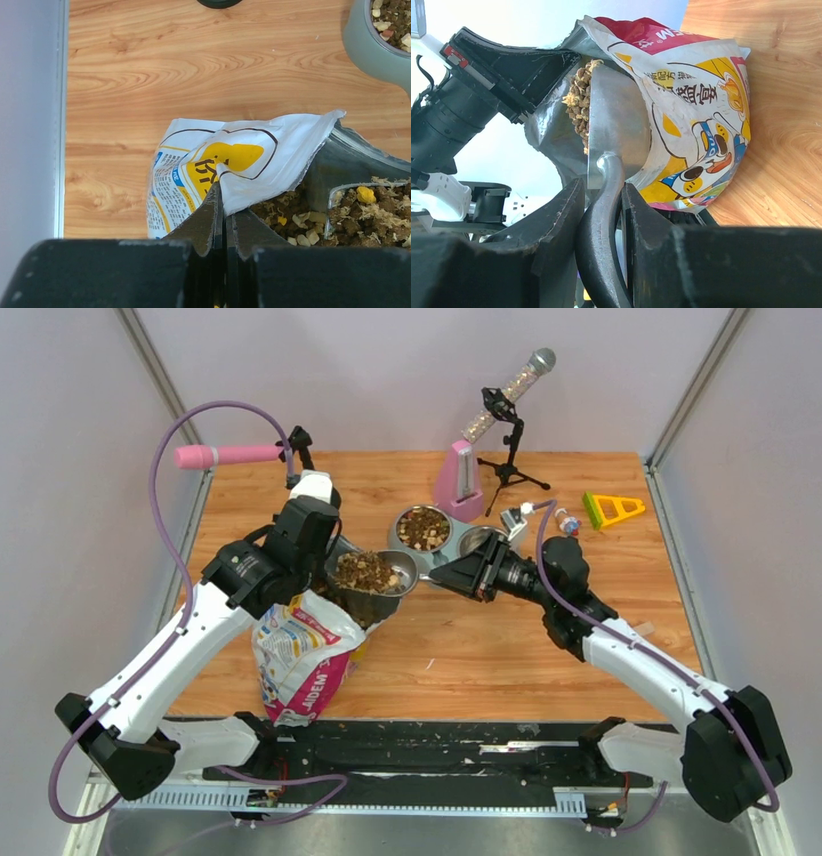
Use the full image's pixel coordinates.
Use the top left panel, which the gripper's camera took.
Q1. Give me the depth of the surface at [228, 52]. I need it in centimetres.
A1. 42.7 cm

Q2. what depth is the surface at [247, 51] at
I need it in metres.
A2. 0.418 m

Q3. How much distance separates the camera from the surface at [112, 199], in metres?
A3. 0.468 m

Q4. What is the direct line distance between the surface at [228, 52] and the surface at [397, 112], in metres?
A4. 0.256 m

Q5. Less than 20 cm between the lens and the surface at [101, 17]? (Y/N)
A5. N

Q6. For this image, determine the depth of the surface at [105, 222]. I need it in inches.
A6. 18.5 in

